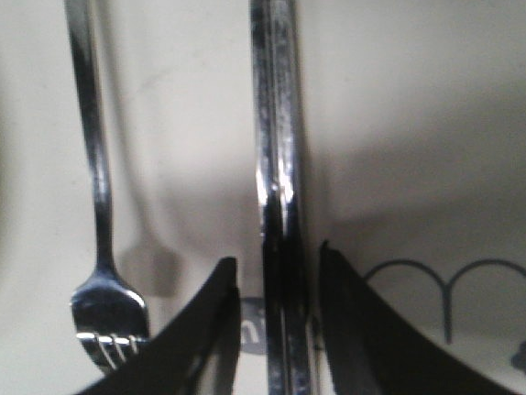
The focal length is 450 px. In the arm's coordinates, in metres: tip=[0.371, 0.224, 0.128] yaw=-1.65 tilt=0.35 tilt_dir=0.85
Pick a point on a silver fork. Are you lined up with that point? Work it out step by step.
Silver fork: pixel (109, 312)
Spot straight below the gripper: (290, 278)
Offset right in the picture ≈ -0.049 m
Offset up in the picture ≈ -0.010 m
Picture right, in the arm's axes = (cos(yaw), sin(yaw)) = (cos(-1.65), sin(-1.65)) = (-0.079, -0.997)
Picture up, in the arm's axes = (-sin(yaw), cos(yaw)) = (0.997, -0.079)
Move = offset right * picture right + offset up * picture up = -0.049 * (-0.079, -0.997) + (-0.010) * (0.997, -0.079) = (-0.006, 0.050) m
New position = tip + move = (0.371, 0.224) + (-0.006, 0.050) = (0.365, 0.274) m
Distance to move = sqrt((-0.006)^2 + 0.050^2) = 0.050 m
Lined up (within 0.02 m)? 0.050 >= 0.02, so no
